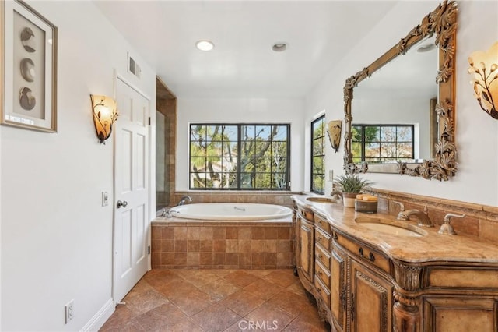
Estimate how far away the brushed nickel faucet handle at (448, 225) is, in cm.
108.3
